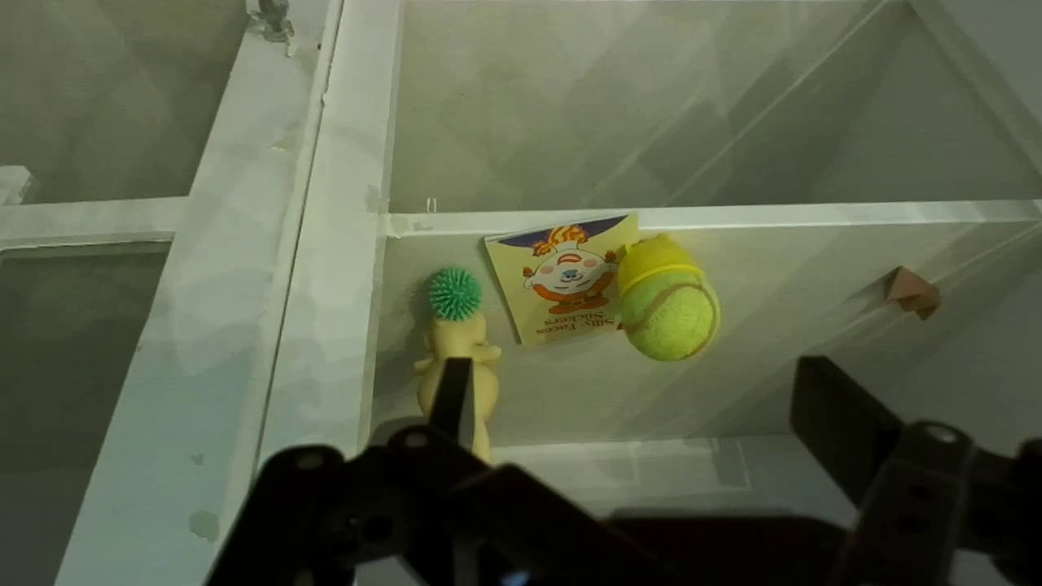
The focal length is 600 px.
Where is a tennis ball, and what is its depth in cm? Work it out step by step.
Location: (673, 321)
Endpoints: (628, 336), (714, 293)
Size in the image = √((714 - 628)² + (336 - 293)²) = 96 px
Real size ≈ 6.0 cm
Depth = focal length · real size / size in the image = 600 · 6.0 / 96 = 37.5 cm
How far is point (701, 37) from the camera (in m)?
0.600
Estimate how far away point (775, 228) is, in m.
0.412
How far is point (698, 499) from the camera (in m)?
0.727
